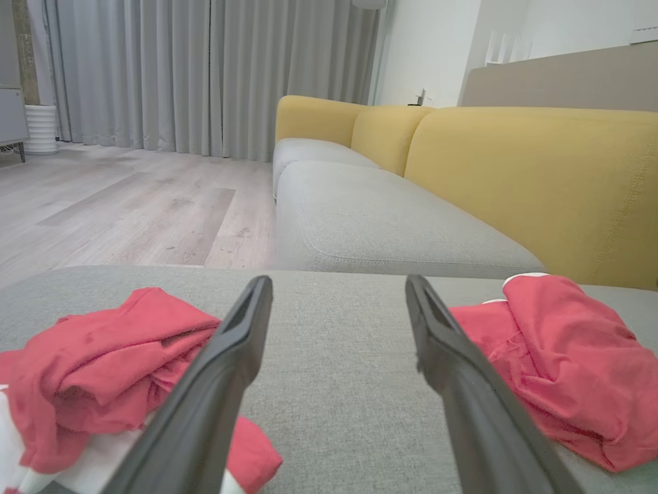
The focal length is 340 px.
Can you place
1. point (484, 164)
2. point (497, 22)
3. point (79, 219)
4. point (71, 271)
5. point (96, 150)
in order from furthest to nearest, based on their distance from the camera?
point (96, 150) → point (497, 22) → point (79, 219) → point (484, 164) → point (71, 271)

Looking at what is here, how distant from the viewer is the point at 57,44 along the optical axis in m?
2.924

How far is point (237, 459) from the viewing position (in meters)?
0.160

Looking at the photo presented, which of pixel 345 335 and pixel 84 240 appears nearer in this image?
pixel 345 335

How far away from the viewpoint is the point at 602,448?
203 millimetres

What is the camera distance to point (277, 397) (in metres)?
0.233

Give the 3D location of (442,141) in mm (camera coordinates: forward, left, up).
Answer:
(1330, -451, 417)

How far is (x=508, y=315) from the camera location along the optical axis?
0.955ft

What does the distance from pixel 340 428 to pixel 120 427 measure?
12.7cm

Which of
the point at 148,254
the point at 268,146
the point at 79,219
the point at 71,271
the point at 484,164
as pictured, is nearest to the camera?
the point at 71,271

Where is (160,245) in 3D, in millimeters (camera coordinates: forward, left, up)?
(1338, 667, 6)

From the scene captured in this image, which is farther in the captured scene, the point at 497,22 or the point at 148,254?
the point at 497,22

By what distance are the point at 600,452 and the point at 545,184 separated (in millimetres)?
748

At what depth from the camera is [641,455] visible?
0.194 metres

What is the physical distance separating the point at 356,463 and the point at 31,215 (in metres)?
1.861

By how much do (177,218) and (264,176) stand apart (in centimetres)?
124.4

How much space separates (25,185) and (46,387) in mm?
2302

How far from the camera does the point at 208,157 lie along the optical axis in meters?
3.329

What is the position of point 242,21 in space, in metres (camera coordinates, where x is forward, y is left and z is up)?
(3.118, 0.789, 2.059)

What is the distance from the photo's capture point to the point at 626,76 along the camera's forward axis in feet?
3.045

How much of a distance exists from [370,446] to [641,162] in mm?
761

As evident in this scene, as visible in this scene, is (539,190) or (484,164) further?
(484,164)

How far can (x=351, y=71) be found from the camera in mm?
3440
